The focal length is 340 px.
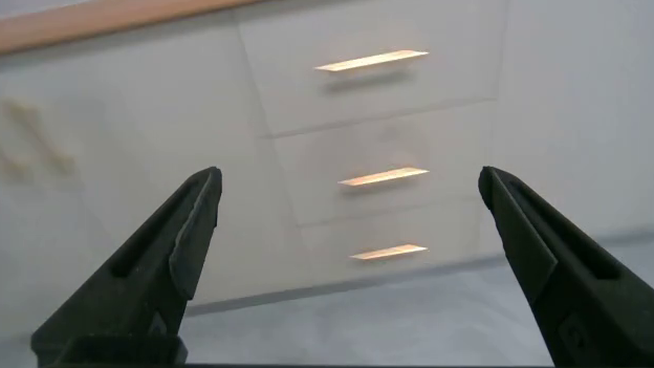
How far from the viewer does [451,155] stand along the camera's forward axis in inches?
25.09

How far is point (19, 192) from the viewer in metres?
0.630

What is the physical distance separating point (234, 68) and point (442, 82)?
0.328 m

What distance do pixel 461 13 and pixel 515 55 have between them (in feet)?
0.390

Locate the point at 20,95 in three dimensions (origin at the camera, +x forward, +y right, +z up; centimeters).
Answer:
(51.7, -46.7, 13.5)

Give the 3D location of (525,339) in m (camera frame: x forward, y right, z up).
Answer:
(0.762, 0.446, -0.349)

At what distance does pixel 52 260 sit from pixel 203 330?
392 millimetres

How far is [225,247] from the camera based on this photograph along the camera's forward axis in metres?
0.751

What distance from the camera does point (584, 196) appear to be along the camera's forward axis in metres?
0.737

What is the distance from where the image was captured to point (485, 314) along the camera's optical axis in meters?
0.822

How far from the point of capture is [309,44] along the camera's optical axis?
1.639 ft

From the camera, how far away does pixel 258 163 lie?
24.40 inches

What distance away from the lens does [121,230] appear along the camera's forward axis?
0.701 metres

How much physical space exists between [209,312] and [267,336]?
19.3 cm

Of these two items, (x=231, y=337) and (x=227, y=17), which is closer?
(x=227, y=17)

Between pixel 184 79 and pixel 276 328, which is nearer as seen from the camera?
pixel 184 79

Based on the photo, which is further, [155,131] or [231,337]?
[231,337]

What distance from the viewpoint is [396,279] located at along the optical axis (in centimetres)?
91.9

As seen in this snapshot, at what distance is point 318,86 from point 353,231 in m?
0.332

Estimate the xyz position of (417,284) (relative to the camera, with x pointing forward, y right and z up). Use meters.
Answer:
(0.914, 0.242, -0.270)

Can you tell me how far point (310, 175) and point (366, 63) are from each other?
226mm
